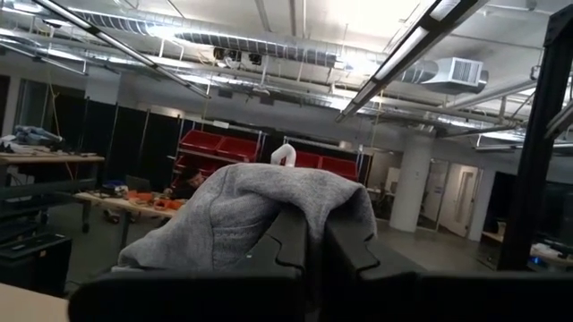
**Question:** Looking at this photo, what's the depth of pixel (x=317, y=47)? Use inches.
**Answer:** It's roughly 133.8 in from the lens.

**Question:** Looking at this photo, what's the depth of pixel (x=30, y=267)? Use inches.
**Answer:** It's roughly 81.1 in from the lens.

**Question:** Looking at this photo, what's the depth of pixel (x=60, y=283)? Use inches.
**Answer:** It's roughly 91.6 in from the lens.

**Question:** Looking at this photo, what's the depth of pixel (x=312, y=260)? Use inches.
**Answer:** It's roughly 3.4 in from the lens.

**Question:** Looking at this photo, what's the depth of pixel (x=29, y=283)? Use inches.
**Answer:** It's roughly 81.2 in from the lens.

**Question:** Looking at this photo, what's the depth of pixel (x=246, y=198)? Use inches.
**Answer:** It's roughly 4.2 in from the lens.

